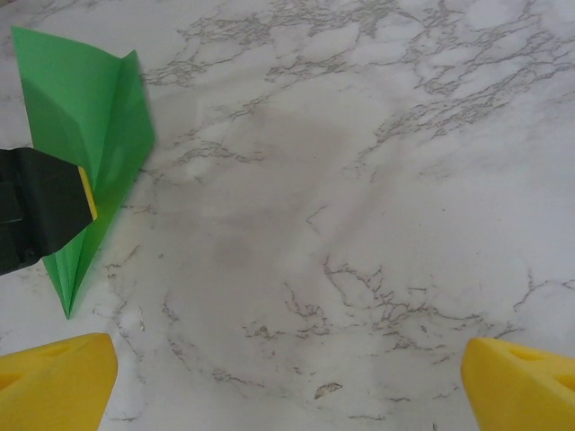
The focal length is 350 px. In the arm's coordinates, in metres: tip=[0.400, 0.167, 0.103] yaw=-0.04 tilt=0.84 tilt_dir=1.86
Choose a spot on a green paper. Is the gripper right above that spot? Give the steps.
Green paper: at (84, 98)
Going straight down, the gripper lands at: (351, 351)
Gap right in the picture ≈ -0.181 m
Gap up in the picture ≈ 0.173 m
Picture right, in the arm's axes = (cos(yaw), sin(yaw)) = (cos(-0.04), sin(-0.04)) = (0.999, -0.040)
Picture up, in the arm's axes = (-sin(yaw), cos(yaw)) = (0.040, 0.999)
Move = gap right · picture right + gap up · picture up = -0.181 · (0.999, -0.040) + 0.173 · (0.040, 0.999) = (-0.174, 0.180) m
Goal = tip + move = (0.400, 0.167) + (-0.174, 0.180) = (0.226, 0.347) m
Distance to move = √((-0.174)² + 0.180²) = 0.250 m
Lined up (within 0.02 m)? 0.250 ≥ 0.02, so no
